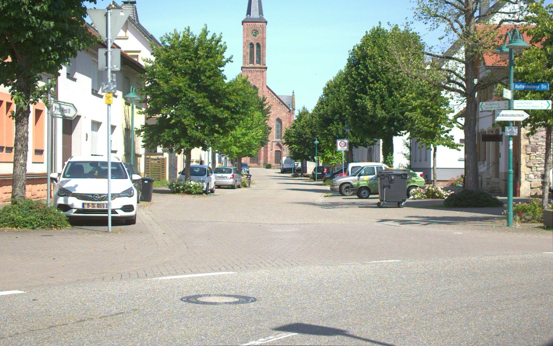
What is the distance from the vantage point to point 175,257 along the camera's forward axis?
48.2 ft

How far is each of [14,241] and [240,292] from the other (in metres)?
6.85

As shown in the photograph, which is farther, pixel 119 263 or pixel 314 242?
pixel 314 242

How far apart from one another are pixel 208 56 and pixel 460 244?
3521 cm

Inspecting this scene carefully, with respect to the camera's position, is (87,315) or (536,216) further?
(536,216)

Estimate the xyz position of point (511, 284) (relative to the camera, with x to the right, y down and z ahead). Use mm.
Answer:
(2851, 1372, 11892)

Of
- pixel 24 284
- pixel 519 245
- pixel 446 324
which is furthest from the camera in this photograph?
pixel 519 245

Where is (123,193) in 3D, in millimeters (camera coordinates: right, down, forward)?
(-3182, 494, 20743)

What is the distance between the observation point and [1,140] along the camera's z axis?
28.9 meters

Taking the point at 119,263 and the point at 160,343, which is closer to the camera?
the point at 160,343

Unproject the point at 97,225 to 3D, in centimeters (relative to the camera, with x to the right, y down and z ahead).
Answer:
(-372, 118, 2078)

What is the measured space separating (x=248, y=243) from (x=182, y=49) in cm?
3408

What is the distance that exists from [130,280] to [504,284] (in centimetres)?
450

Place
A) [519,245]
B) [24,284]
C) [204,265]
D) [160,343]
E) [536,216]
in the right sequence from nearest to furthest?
1. [160,343]
2. [24,284]
3. [204,265]
4. [519,245]
5. [536,216]

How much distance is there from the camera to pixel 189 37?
5159cm

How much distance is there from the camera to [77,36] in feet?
66.7

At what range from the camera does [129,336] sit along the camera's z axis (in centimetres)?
825

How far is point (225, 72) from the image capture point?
165ft

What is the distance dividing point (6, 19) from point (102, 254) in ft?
20.9

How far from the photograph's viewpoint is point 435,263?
556 inches

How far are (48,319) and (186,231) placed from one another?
10.9 meters

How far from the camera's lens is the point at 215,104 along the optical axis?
49660mm

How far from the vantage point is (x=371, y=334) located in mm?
8420
